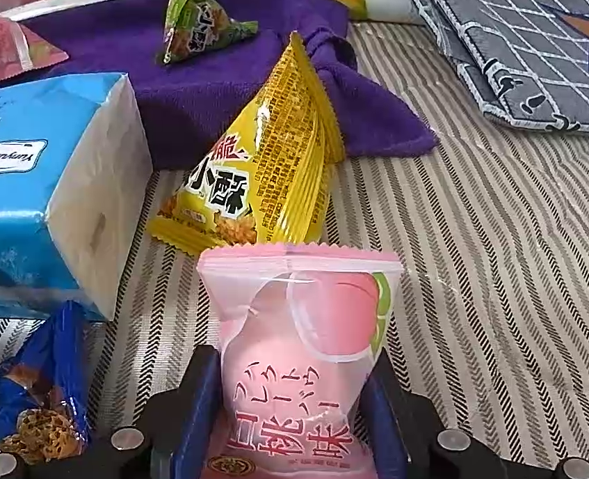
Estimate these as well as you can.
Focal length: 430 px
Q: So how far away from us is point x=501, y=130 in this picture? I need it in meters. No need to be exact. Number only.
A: 0.23
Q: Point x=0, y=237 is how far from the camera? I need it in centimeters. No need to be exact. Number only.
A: 10
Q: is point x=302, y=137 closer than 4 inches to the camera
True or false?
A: false
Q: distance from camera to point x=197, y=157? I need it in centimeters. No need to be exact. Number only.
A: 19
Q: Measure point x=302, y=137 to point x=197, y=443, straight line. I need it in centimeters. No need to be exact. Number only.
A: 10
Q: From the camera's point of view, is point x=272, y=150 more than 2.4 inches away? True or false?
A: true
